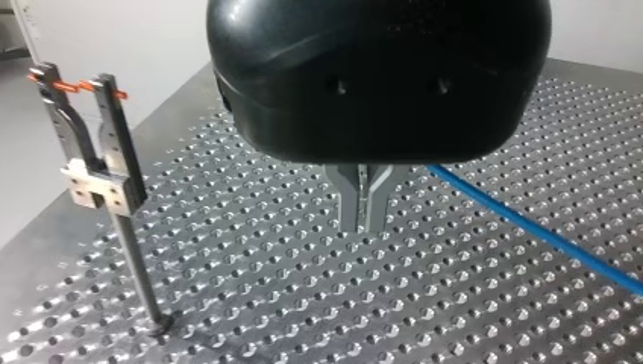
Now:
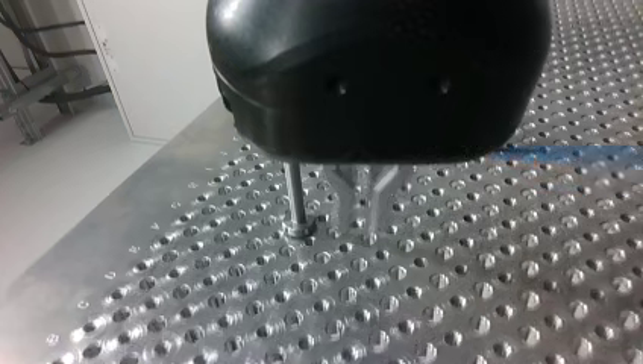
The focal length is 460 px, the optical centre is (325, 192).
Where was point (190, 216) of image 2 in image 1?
[50, 303]
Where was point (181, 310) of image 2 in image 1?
out of view
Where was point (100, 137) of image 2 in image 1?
[18, 105]
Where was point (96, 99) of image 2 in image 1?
[16, 62]
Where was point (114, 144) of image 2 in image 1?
[32, 115]
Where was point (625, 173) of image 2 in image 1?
[451, 282]
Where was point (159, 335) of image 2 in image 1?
out of view
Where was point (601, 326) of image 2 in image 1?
out of view
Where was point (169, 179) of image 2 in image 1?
[37, 256]
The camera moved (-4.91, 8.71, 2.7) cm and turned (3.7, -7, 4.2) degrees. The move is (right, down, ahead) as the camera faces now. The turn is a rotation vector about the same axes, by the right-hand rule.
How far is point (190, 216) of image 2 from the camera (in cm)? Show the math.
Same point in image 1: (50, 303)
Lens distortion: small
Corrected for the turn = (50, 303) rotated by (-3.7, 7, -4.2) degrees = (126, 344)
Shift in y = 344 − 216 = 128 px
Pixels from centre = 344 − 192 = 152 px
Depth = (focal length × move down − pixels from centre × move ahead) ÷ shift = (460 × 8.71 − 152 × 2.7) ÷ 128 = (4006.6 − 410.4) ÷ 128 = 3596.2 ÷ 128 = 28.1 cm
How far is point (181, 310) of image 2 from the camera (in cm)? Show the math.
Same point in image 1: out of view, so can't triangulate
Depth by eye ≈ 22.1 cm
